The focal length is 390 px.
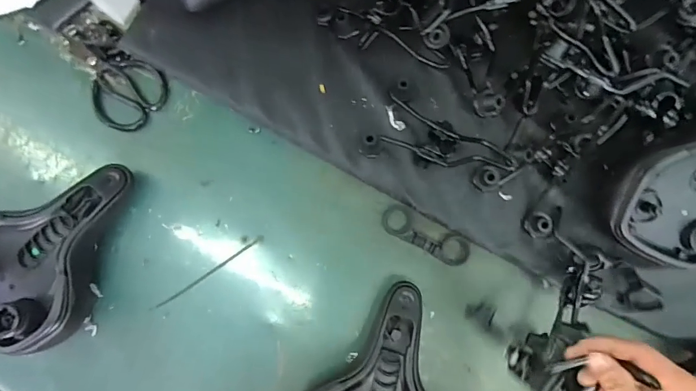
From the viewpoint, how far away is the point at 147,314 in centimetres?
52.5

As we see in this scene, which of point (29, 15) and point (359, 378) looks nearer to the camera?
point (359, 378)

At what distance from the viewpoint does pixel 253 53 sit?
1.847 feet

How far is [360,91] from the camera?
21.69 inches

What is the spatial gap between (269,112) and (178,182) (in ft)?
0.531

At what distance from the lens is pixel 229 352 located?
0.521 m

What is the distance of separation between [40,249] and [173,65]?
29.5cm

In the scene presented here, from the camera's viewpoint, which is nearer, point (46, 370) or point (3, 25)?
point (46, 370)

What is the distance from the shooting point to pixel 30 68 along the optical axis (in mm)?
566

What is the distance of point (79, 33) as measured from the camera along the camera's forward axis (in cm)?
56.9

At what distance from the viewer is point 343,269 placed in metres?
0.547

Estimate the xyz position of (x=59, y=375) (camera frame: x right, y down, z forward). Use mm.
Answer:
(-373, 233, 509)

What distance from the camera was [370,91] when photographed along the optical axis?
55.0cm

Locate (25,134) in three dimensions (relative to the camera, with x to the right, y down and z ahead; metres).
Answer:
(-0.455, -0.086, 0.554)

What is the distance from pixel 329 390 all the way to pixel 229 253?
0.732 feet

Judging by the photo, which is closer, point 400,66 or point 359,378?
point 359,378

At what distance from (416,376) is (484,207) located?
9.26 inches

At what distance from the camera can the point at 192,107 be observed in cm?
56.5

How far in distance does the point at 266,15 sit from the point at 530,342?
56.9 centimetres

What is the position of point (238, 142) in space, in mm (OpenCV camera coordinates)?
(-155, -75, 557)

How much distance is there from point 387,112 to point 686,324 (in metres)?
0.487
